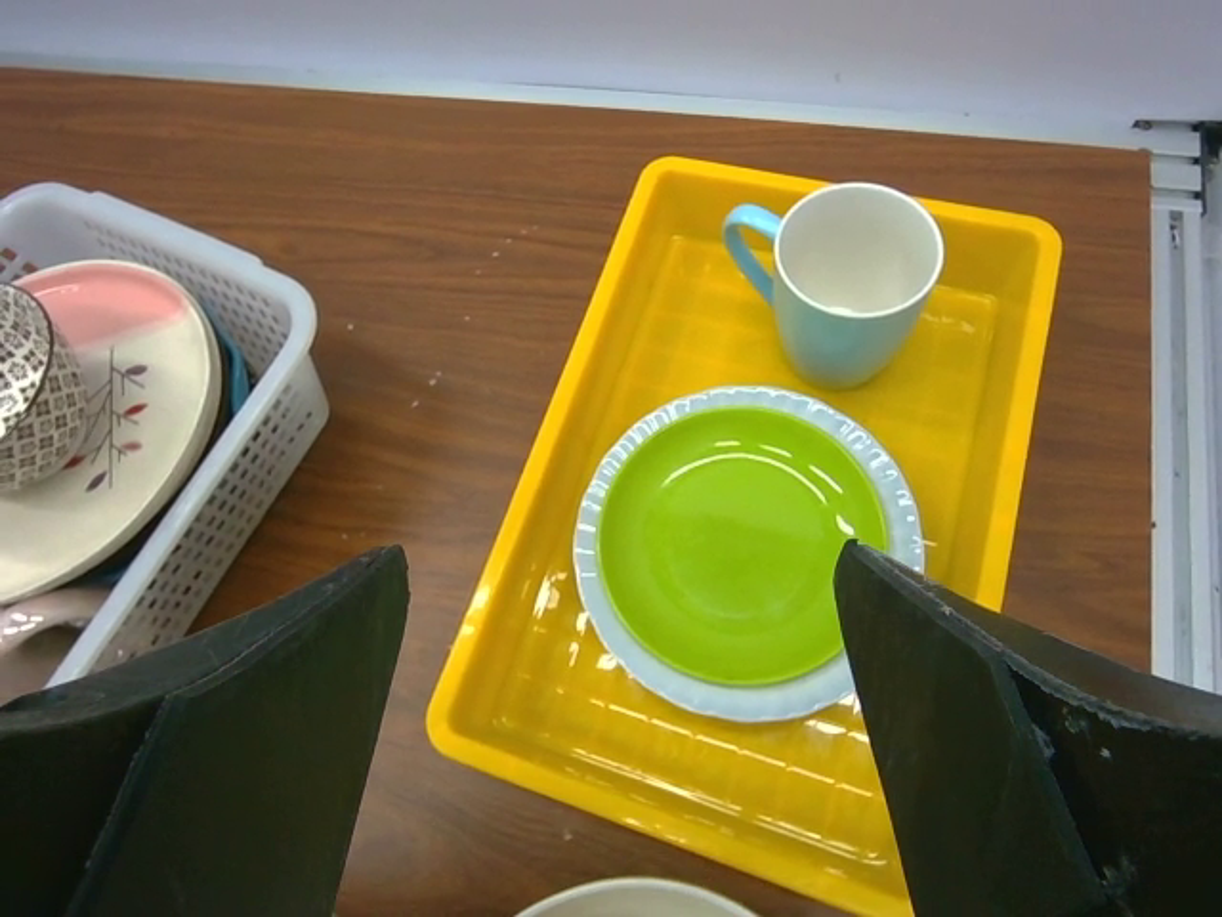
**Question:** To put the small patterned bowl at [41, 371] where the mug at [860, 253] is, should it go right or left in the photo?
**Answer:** right

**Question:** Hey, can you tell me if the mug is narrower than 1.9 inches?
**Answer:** no

